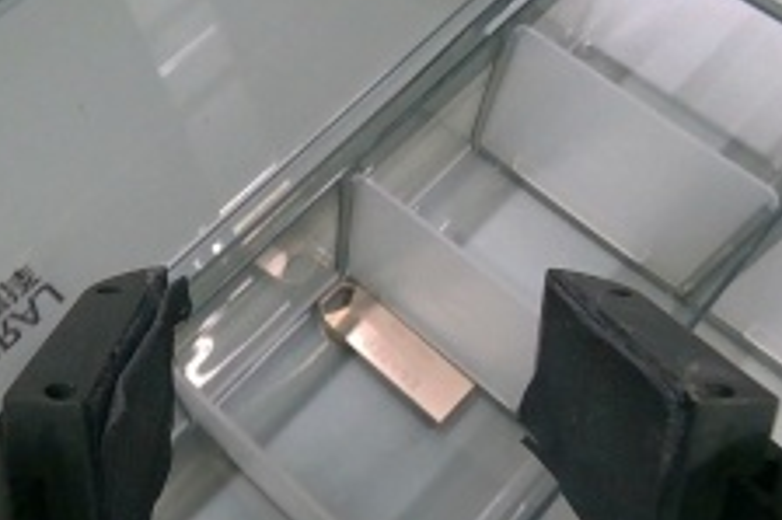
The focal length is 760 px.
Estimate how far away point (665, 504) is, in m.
0.078
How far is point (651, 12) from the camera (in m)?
0.179
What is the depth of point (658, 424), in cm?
7.8
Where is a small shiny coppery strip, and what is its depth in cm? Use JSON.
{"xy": [399, 357], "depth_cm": 16.6}
